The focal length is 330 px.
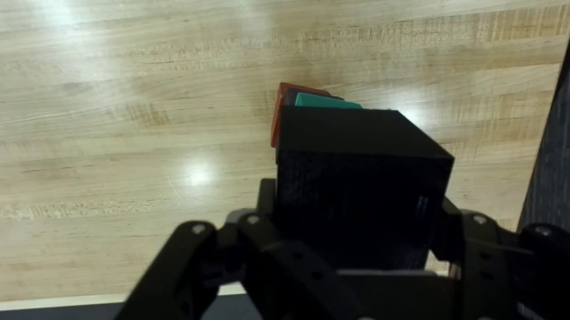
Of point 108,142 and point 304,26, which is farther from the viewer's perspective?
point 108,142

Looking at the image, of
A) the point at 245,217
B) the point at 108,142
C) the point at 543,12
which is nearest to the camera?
the point at 245,217

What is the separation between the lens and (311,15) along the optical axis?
0.295 meters

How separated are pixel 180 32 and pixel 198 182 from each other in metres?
0.159

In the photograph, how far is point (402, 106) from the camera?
1.085 ft

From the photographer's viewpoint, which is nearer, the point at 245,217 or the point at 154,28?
the point at 245,217

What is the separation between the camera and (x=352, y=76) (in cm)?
31.8

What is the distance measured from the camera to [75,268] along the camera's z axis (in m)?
0.433

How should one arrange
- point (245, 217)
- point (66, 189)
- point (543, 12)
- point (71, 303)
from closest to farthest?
point (245, 217) → point (543, 12) → point (66, 189) → point (71, 303)

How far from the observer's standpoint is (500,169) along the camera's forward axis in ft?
1.183

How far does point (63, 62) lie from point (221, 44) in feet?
0.505

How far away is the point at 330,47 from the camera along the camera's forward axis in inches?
12.07

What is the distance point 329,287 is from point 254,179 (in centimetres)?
29.3

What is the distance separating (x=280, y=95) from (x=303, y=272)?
22.7 cm

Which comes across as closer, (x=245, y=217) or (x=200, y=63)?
(x=245, y=217)

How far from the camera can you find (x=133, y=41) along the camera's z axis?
0.305m

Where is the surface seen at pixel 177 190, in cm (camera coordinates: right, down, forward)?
(-12.5, 3.6, 37.7)

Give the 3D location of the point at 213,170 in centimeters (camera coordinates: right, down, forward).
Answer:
(-8.0, 1.1, 36.3)

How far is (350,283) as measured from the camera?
3.48 inches

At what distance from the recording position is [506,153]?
353 mm

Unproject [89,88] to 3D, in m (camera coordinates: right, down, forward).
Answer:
(-0.195, -0.072, 0.325)

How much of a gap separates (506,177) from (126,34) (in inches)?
16.58

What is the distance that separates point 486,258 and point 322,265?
47 millimetres
